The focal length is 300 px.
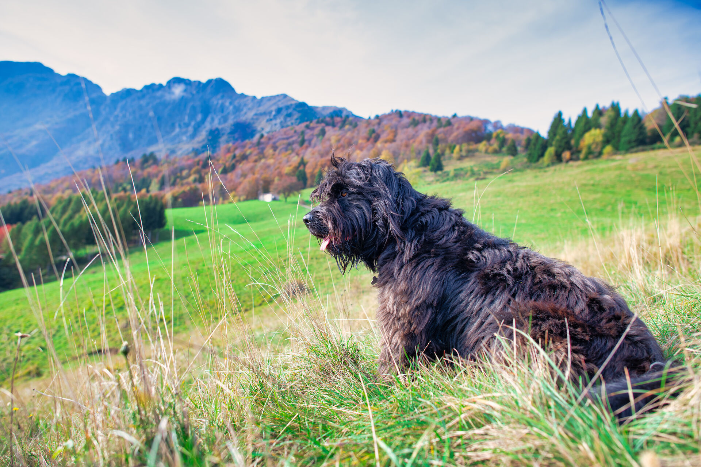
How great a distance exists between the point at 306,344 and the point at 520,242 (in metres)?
3.12

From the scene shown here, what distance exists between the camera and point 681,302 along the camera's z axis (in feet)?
10.5

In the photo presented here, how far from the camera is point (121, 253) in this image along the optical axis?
6.53 ft

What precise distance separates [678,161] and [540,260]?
176 centimetres

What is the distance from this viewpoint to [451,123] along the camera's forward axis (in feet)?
156

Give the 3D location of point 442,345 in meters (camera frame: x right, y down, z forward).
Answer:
(0.80, 0.97, 2.62)

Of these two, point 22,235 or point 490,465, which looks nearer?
point 490,465

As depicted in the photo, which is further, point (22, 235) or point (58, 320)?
point (22, 235)

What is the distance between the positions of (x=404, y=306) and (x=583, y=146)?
4675cm

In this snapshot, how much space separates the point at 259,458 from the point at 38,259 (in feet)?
149

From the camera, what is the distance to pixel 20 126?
7994 centimetres

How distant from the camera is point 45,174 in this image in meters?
76.3

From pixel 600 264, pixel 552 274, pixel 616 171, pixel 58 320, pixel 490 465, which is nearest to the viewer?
pixel 490 465

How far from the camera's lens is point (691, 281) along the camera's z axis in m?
3.59

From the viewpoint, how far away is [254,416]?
217 centimetres

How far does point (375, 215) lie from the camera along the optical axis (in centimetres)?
301

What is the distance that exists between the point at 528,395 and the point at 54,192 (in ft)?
103

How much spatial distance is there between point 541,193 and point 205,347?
78.8ft

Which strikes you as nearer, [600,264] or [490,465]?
[490,465]

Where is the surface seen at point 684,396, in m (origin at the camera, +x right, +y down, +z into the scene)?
(1.45, 0.71, 1.31)

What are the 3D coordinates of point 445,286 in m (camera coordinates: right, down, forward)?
(0.79, 0.45, 2.53)

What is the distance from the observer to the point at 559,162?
120ft

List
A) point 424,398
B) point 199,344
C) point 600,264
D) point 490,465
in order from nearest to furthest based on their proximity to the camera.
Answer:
point 490,465 → point 424,398 → point 199,344 → point 600,264
